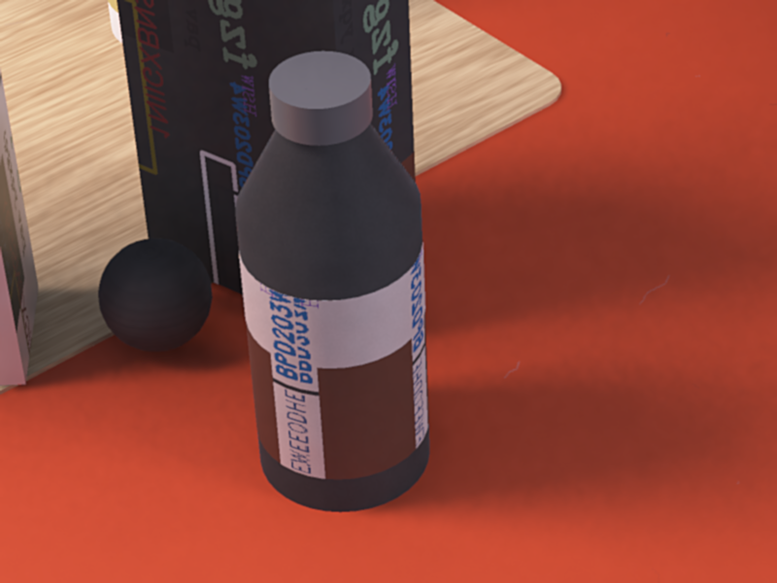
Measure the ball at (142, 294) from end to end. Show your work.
Physical size ≈ 3.9 cm
Edges: (98, 294), (212, 294)
Size in pixels = 212 - 98 = 114 px
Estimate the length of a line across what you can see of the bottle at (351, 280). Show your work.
Physical size ≈ 5.6 cm
Edges: (243, 285), (424, 277)
Size in pixels = sqrt((424 - 243)^2 + (285 - 277)^2) = 181 px
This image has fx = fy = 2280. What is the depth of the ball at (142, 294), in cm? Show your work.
Distance from the camera = focal length * physical size / size in pixels = 2280 * 3.9 / 114 = 78.0 cm
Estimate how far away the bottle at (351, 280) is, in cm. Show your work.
Distance from the camera = focal length * physical size / size in pixels = 2280 * 5.6 / 181 = 70.5 cm
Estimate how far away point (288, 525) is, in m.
0.741
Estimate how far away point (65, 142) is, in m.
0.908
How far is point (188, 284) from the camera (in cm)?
78.6
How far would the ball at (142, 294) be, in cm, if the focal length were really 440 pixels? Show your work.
Distance from the camera = focal length * physical size / size in pixels = 440 * 3.9 / 114 = 15.1 cm
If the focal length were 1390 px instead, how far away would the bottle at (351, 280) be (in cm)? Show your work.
Distance from the camera = focal length * physical size / size in pixels = 1390 * 5.6 / 181 = 43.0 cm
